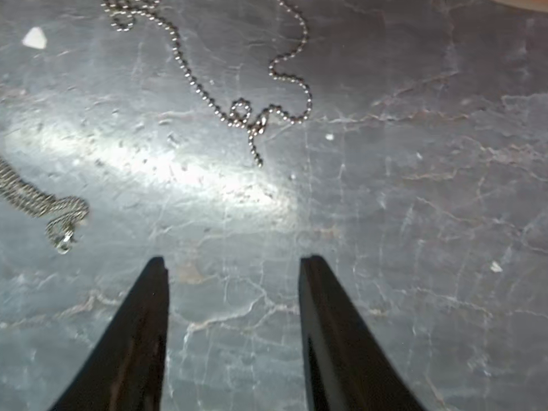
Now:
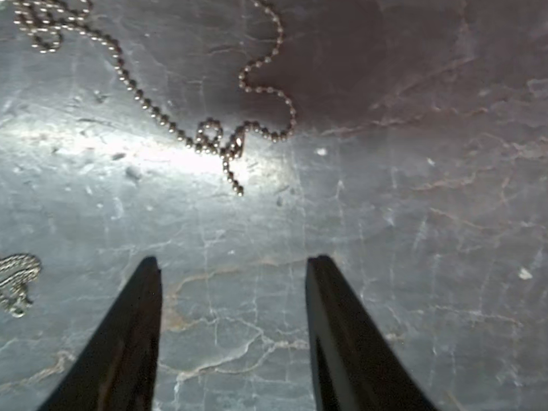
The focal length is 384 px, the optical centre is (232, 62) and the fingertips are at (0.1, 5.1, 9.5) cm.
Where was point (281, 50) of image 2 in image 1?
[304, 49]
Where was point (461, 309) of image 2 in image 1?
[439, 294]
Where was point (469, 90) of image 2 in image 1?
[453, 98]
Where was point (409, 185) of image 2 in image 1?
[400, 174]
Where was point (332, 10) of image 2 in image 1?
[347, 21]
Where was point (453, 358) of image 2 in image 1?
[430, 340]
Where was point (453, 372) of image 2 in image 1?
[429, 354]
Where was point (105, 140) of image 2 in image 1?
[156, 108]
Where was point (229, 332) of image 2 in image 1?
[237, 290]
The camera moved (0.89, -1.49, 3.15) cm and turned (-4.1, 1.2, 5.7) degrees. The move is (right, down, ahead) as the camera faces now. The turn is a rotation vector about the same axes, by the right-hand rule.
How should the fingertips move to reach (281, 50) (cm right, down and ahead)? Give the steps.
In image 1: (304, 49)
Lens distortion: small
Corrected for the turn = (304, 49) rotated by (4.1, -1.2, -5.7) degrees = (293, 15)
Shift in y = 15 − 50 = -35 px
Pixels from centre = 15 − 62 = -47 px
Depth = (focal length × move down − pixels from centre × move ahead) ÷ shift = (384 × (-1.49) − (-47) × 3.15) ÷ (-35) = (-572.16 − (-148.05)) ÷ (-35) = -424.11 ÷ (-35) = 12.1 cm
Right of the camera = (x − centre x) × depth ÷ focal length = (281 − 232) × 12.1 ÷ 384 = 1.5 cm
Down from the camera = (y − centre y) × depth ÷ focal length = (50 − 62) × 12.1 ÷ 384 = -0.4 cm
From the fingertips = (right, down, depth) − fingertips = (1.5, -0.4, 12.1) − (0.1, 5.1, 9.5) = (1.4, -5.5, 2.6) cm
Between the fingers? no
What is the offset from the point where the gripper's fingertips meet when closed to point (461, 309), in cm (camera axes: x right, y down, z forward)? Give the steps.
In image 1: (439, 294)
Lens distortion: small
Corrected for the turn = (439, 294) rotated by (4.1, -1.2, -5.7) degrees = (441, 236)
Shift in y = 236 − 309 = -73 px
Pixels from centre = 236 − 62 = 174 px
Depth = (focal length × move down − pixels from centre × move ahead) ÷ shift = (384 × (-1.49) − 174 × 3.15) ÷ (-73) = (-572.16 − 548.1) ÷ (-73) = -1120.26 ÷ (-73) = 15.3 cm
Right of the camera ≈ 9.1 cm
Down from the camera ≈ 9.2 cm
From the fingertips = (right, down, depth) − fingertips = (9.1, 9.2, 15.3) − (0.1, 5.1, 9.5) = (9.0, 4.1, 5.8) cm
Between the fingers? no
